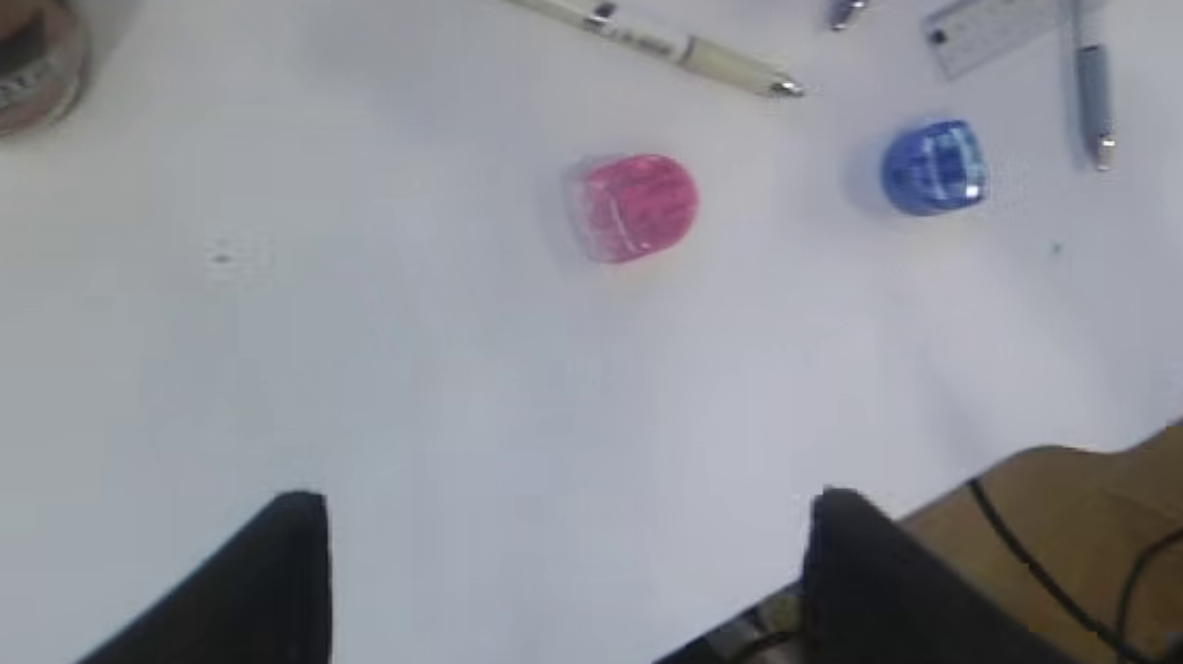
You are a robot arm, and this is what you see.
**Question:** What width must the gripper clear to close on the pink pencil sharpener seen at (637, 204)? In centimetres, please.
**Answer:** 4.4cm

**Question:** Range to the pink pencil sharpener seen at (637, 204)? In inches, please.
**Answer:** 15.1in

